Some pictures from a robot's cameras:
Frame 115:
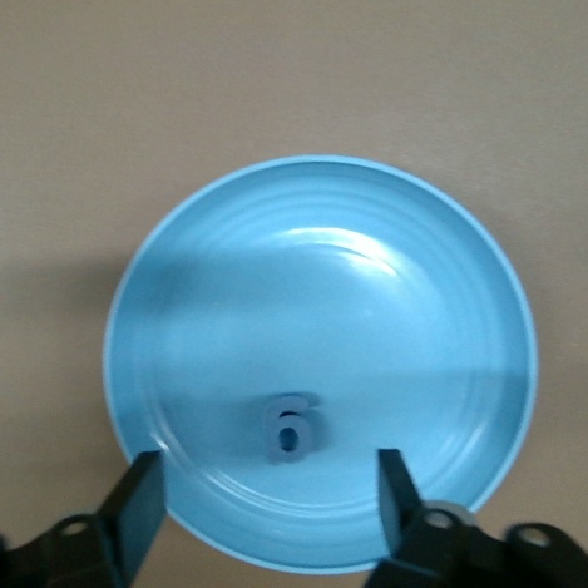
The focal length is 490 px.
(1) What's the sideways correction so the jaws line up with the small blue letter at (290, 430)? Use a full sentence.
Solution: The off-center distance of the small blue letter at (290, 430) from the gripper centerline is 0.6 centimetres to the right.
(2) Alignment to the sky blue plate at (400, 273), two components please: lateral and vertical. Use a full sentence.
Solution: To line the gripper up with the sky blue plate at (400, 273), it should move 5.8 centimetres to the right and 5.9 centimetres up.
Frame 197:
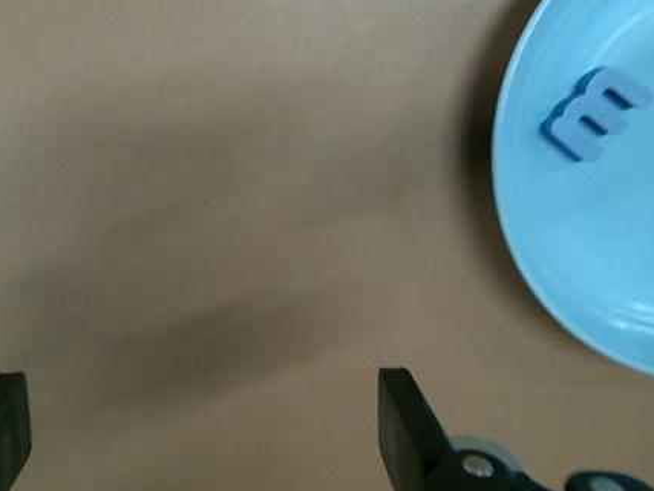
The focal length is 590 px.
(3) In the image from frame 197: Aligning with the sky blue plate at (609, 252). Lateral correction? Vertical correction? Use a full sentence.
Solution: For the TCP to aim directly at the sky blue plate at (609, 252), the required in-plane correction is 16.6 centimetres to the right and 1.2 centimetres up.
